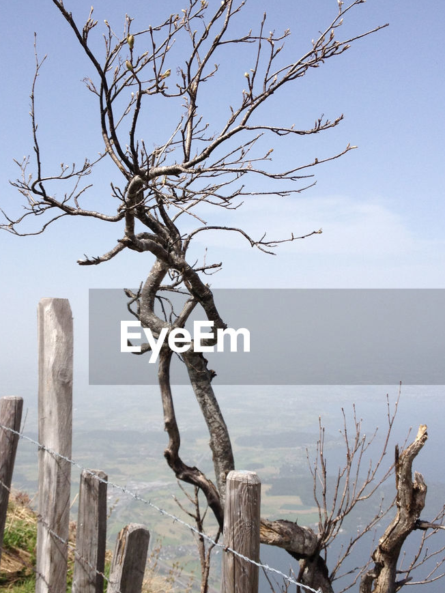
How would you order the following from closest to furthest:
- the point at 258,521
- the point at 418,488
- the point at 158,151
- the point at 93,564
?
the point at 258,521 < the point at 93,564 < the point at 418,488 < the point at 158,151

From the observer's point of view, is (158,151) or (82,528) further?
(158,151)

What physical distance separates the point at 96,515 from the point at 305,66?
11.6 feet

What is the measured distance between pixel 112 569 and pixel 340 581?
15.8ft

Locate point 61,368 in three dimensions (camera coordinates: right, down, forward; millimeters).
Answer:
(-1018, 454, 3623)

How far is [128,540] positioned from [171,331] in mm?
2826

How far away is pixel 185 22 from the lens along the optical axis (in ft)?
15.6

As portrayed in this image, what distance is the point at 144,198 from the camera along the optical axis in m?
4.87

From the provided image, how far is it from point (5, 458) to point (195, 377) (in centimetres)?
187

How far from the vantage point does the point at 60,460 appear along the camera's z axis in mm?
3565

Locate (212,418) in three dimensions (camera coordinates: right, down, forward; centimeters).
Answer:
(-9, 112, 528)

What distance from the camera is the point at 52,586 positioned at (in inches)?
140

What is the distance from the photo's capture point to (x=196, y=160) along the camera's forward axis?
452 centimetres

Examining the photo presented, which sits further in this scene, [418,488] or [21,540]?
[21,540]

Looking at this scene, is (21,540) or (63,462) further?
(21,540)

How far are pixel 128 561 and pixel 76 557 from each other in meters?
0.53

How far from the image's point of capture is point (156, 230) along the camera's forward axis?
5.85m

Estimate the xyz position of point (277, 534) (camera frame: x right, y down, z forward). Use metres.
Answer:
(0.45, 1.94, 4.68)

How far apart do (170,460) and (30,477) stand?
5103 centimetres

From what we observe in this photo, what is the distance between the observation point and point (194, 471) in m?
5.66

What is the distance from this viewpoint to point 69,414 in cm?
366

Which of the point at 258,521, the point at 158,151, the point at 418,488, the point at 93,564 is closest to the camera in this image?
the point at 258,521

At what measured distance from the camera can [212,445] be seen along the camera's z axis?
17.2 ft
